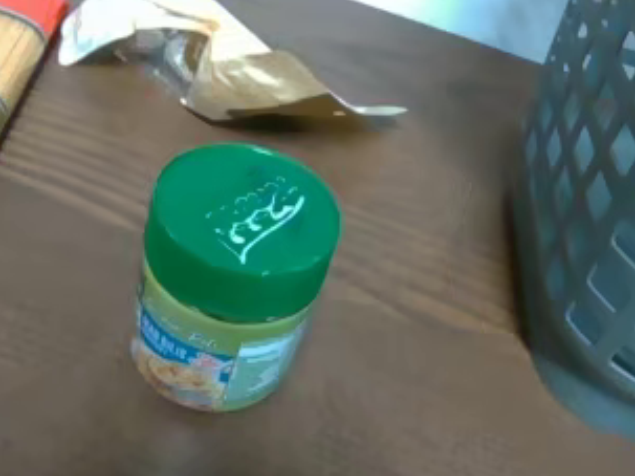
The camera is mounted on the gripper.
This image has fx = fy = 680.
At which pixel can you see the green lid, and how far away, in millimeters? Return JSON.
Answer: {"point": [239, 271], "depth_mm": 209}
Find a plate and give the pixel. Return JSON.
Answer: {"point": null}
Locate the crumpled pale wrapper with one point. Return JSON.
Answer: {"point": [195, 38]}
